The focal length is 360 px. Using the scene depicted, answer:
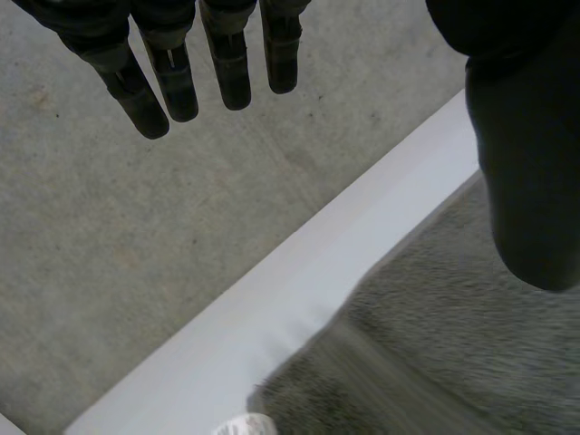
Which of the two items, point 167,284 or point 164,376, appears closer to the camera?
point 164,376

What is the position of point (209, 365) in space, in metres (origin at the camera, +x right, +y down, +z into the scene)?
(-0.095, 0.171, 0.417)

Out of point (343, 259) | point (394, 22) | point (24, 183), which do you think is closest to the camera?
point (343, 259)

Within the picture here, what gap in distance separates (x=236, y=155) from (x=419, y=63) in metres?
0.441

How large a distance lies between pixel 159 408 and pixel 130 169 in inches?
13.70

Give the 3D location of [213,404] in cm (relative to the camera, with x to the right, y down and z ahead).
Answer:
(-7.6, 18.0, 34.5)

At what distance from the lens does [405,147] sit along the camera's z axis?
67.3cm

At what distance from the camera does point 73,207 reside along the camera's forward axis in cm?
53.3

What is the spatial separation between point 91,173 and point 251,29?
14.25 inches

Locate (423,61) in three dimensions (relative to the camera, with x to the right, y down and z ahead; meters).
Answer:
(0.280, -0.336, 0.745)

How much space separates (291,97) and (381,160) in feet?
0.697

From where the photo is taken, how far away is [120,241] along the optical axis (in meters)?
0.556

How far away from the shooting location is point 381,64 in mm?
710

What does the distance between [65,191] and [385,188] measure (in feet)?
1.589

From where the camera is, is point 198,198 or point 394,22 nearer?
point 198,198

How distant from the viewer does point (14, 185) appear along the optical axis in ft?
1.662

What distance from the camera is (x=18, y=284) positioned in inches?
20.17

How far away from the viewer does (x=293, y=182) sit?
25.72 inches

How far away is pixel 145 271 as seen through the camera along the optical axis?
57.0 centimetres

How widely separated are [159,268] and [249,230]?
16.2 cm

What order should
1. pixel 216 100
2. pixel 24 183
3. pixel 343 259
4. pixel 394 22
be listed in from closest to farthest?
pixel 343 259, pixel 24 183, pixel 216 100, pixel 394 22

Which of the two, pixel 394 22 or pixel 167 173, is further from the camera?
pixel 394 22

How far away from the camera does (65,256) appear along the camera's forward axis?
532 millimetres
